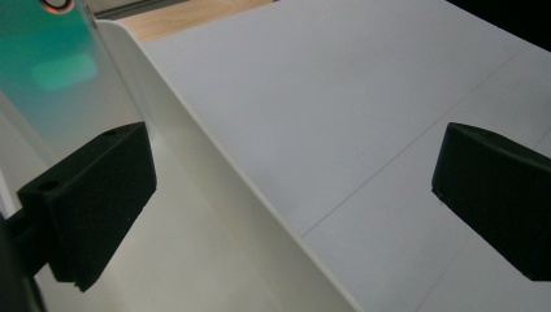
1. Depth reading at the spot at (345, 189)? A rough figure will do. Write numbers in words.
Two hundred fifty-six millimetres.
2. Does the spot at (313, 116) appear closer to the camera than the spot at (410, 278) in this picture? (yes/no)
No.
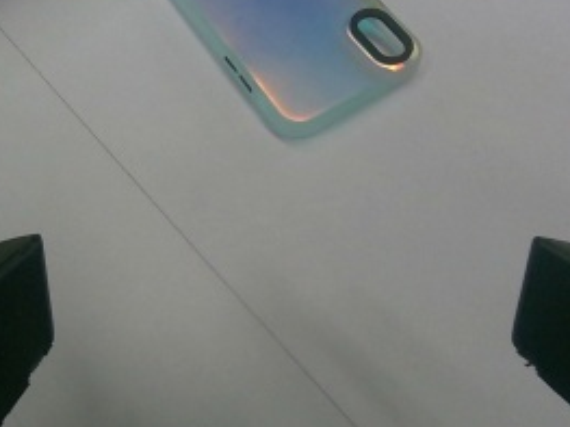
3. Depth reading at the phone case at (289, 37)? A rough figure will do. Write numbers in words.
Two hundred thirty-one millimetres.
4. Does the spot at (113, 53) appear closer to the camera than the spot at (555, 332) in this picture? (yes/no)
No.
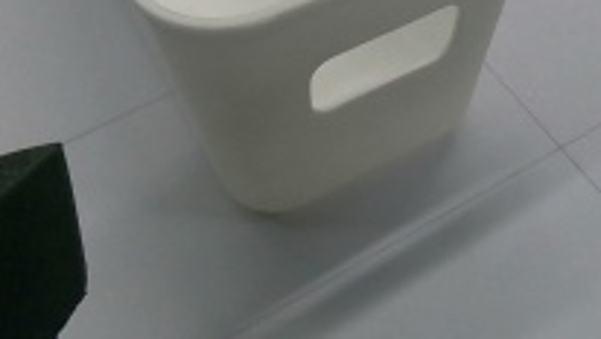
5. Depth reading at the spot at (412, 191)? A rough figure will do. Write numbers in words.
Two hundred eight millimetres.
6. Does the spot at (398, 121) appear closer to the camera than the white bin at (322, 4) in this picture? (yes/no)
No.
